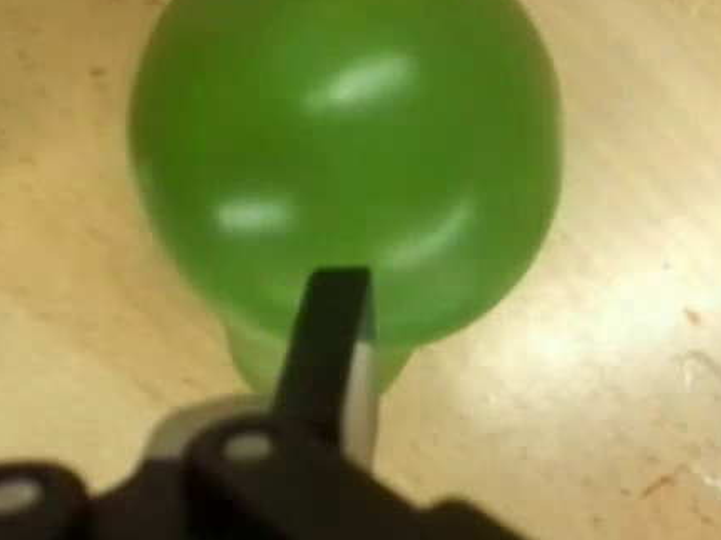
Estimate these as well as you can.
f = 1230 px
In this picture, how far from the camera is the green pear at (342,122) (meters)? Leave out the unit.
0.160
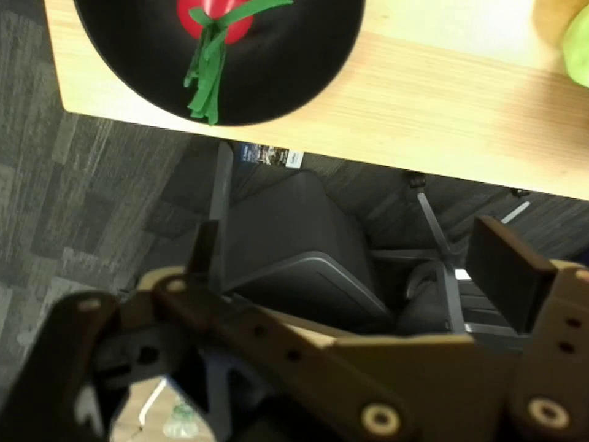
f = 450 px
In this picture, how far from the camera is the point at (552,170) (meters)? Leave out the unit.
0.454
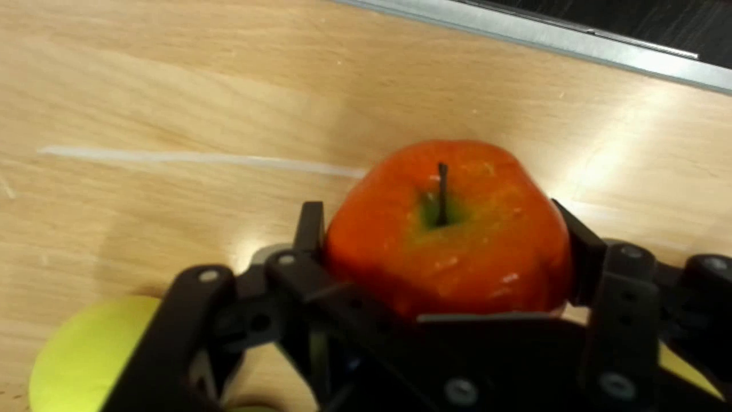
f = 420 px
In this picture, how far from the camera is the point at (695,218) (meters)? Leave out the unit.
0.182
